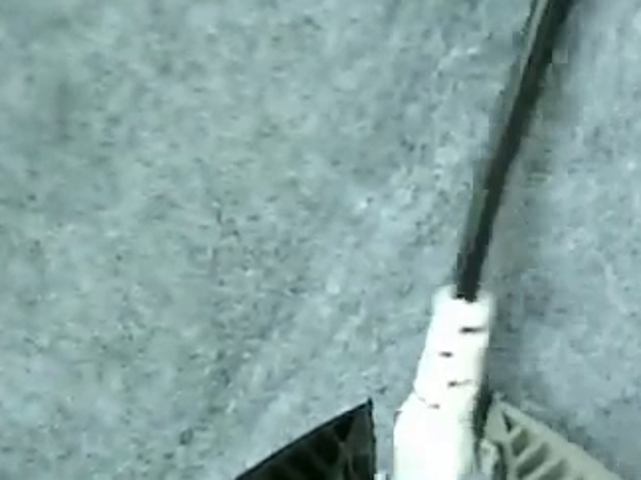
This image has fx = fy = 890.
**Are the camera and point <374, 166> separated by more than 70 mm?**
yes

**I'd like the distance from the camera to point <275, 38>. Report lengths in mm.**
roughly 114 mm

**How far are point <244, 22> and point <84, 184> from each other in mm?**
roughly 33 mm

**How far is it from point <632, 330> over to point <547, 200> in mm?**
roughly 22 mm

